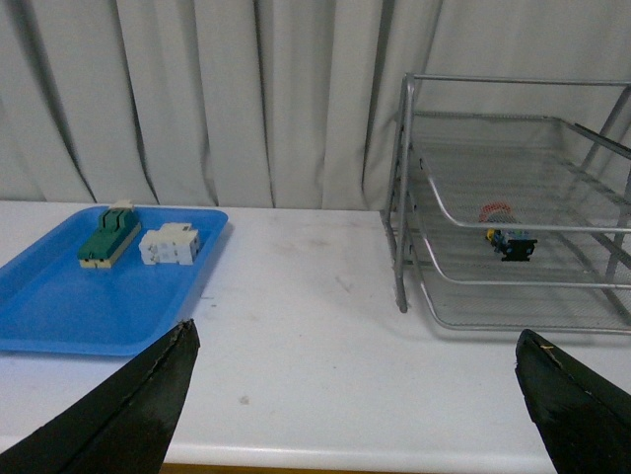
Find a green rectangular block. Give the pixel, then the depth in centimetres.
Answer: (x=109, y=237), 59.6 cm
